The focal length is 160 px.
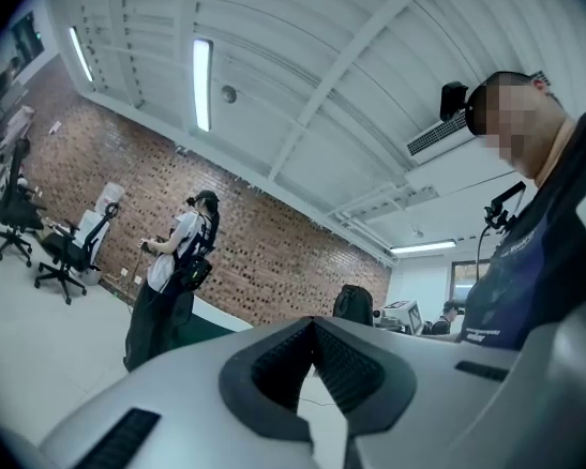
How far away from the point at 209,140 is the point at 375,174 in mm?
2781

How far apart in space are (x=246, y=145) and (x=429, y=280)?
4419 millimetres

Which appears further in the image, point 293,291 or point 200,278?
point 293,291

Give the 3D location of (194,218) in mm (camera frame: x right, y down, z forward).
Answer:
(-707, -110, 1080)

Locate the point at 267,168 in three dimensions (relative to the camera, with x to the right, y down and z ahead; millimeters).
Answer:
(-478, -1191, 2814)

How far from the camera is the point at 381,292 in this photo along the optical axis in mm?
3265

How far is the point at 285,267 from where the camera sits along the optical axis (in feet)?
8.624

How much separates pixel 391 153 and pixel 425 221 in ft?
4.865

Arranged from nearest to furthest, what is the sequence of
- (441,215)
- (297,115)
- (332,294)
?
1. (297,115)
2. (441,215)
3. (332,294)

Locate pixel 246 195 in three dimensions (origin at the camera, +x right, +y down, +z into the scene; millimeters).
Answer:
(-767, -645, 2616)

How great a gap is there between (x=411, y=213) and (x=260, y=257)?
2.557m

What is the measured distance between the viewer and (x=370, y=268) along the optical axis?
3.268 metres

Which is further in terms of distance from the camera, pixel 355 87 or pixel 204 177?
pixel 204 177

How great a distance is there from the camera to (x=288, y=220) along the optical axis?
280.1 cm

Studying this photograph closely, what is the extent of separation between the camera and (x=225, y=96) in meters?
1.330

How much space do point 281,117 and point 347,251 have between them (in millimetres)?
2592

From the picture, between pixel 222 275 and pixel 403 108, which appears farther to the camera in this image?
pixel 222 275

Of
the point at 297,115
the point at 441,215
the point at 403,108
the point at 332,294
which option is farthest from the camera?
the point at 332,294

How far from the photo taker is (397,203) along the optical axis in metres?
2.018

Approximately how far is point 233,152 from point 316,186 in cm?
160.3

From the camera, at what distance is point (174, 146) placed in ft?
7.432

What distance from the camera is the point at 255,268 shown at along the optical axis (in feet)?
8.080

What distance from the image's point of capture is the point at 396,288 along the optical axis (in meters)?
3.228
